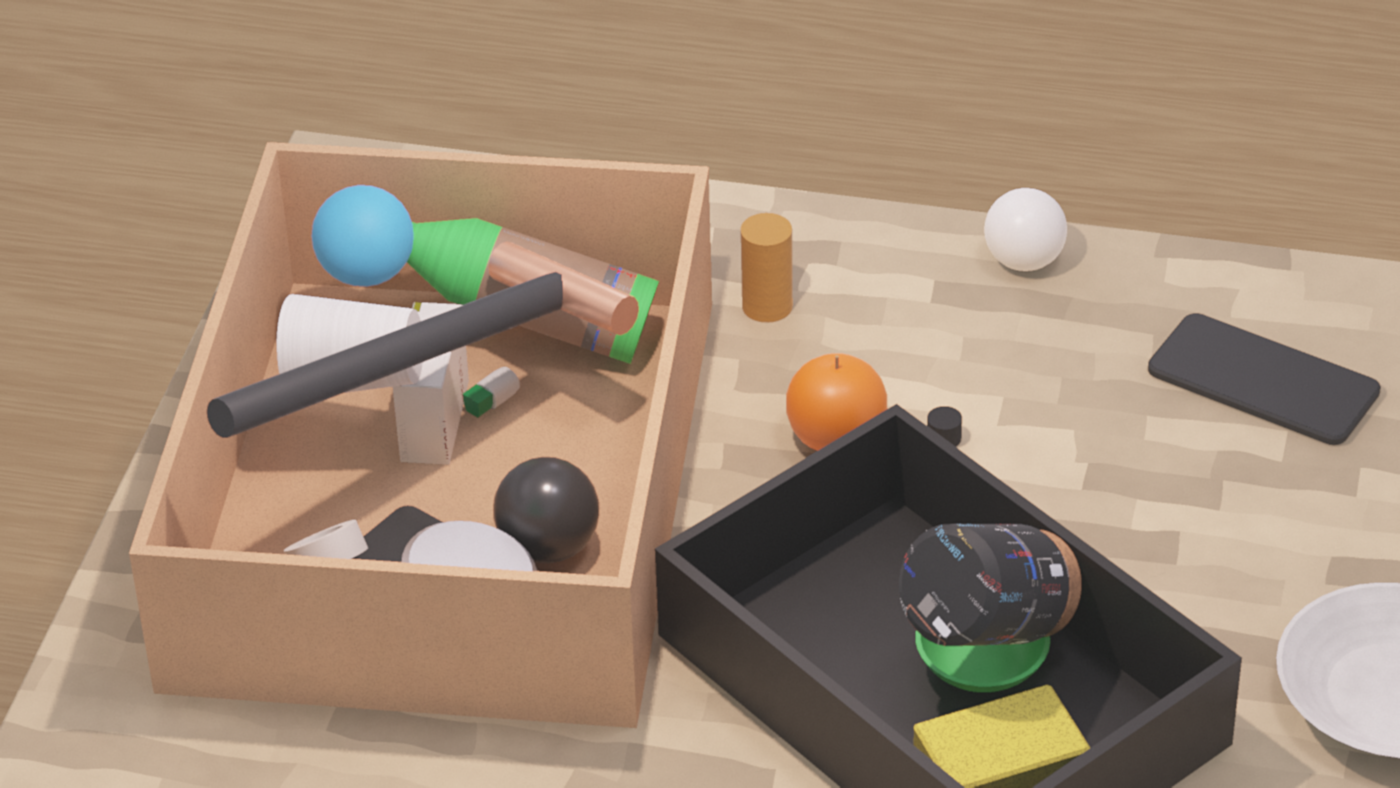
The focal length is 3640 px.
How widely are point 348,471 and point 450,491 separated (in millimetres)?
71

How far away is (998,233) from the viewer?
2496 mm

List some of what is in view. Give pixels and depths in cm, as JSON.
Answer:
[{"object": "plug", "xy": [491, 391], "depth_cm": 241.4}, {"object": "sponge", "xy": [1003, 741], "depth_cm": 215.3}]

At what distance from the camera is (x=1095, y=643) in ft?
7.362

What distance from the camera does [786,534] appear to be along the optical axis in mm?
2293

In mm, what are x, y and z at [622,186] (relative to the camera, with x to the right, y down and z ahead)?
(-52, -139, 2437)

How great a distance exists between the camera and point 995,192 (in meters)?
3.763

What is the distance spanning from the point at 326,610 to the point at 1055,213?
62.1 centimetres

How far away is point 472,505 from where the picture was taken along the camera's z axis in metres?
2.357

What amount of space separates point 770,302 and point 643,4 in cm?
159.4

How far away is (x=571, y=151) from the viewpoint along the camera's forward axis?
3831 mm

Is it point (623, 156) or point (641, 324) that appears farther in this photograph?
point (623, 156)

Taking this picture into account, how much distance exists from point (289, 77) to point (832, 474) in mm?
1773

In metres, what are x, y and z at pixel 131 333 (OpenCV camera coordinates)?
(-0.566, -0.060, 3.626)

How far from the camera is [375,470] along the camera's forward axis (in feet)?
7.820

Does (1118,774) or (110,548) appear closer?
(1118,774)

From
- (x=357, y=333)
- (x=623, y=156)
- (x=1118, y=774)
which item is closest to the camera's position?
(x=1118, y=774)

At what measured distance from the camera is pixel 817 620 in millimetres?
2272
